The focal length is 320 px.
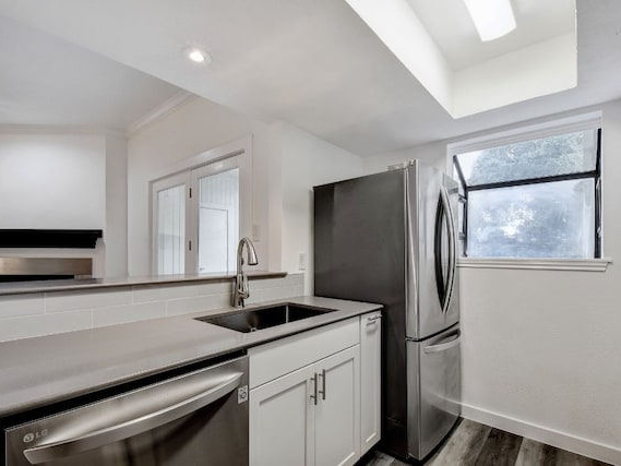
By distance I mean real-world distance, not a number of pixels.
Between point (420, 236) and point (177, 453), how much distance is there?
1.53m

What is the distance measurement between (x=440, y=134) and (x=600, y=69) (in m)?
0.99

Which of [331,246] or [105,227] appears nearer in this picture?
[331,246]

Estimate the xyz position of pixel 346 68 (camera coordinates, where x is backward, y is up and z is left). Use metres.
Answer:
(-1.58, 0.81, -0.18)

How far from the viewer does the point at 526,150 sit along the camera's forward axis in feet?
7.73

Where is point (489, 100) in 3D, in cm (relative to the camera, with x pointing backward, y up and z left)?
(-204, 83, -113)

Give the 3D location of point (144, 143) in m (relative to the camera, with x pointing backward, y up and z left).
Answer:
(-3.82, 1.07, 1.98)

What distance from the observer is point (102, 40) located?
4.44 feet

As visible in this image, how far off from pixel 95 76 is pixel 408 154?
8.96 ft

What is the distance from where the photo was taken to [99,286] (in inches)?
53.8

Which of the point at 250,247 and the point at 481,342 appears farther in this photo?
the point at 481,342

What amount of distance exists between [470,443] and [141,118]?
4317mm

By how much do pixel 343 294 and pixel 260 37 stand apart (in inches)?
61.9

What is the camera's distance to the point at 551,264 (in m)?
2.03

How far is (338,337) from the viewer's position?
162 centimetres

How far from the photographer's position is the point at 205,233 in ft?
9.92

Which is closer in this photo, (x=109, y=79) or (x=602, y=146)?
(x=602, y=146)

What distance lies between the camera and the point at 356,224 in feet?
6.99

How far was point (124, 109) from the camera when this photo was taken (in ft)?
11.3

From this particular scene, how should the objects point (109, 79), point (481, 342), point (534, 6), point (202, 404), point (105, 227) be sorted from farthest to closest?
point (105, 227), point (109, 79), point (481, 342), point (534, 6), point (202, 404)

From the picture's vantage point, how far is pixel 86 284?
1378 mm

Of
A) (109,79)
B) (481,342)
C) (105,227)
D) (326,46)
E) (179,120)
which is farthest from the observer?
(105,227)

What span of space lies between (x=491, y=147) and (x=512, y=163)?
0.19 metres
